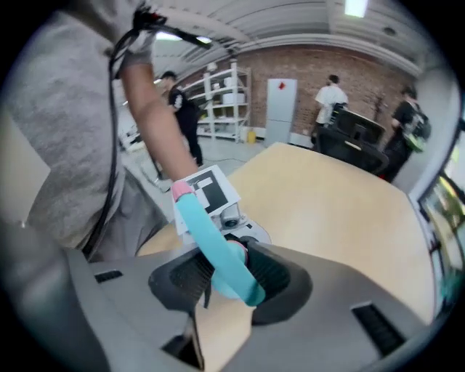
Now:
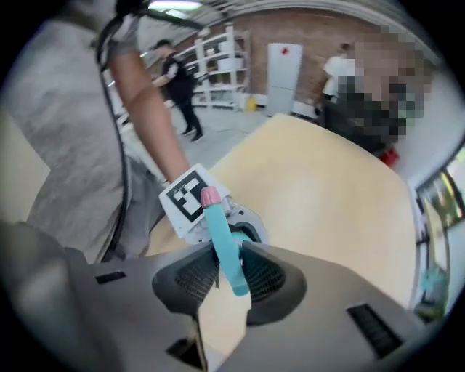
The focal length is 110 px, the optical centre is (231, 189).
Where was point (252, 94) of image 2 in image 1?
[252, 127]
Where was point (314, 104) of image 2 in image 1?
[309, 134]
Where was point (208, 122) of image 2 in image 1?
[211, 151]
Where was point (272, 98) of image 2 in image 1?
[271, 130]
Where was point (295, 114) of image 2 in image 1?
[292, 144]
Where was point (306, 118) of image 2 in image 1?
[303, 147]
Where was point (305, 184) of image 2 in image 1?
[308, 207]
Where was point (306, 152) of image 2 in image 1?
[306, 175]
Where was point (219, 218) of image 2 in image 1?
moved
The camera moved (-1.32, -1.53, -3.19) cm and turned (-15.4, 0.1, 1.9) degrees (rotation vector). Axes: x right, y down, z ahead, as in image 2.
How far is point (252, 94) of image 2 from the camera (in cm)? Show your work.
Same point in image 1: (252, 127)
Lens distortion: too large to triangulate
Depth by eye ≈ 243.4 cm
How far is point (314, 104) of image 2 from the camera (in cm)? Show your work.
Same point in image 1: (309, 134)
Lens distortion: too large to triangulate
Depth by eye ≈ 174.3 cm
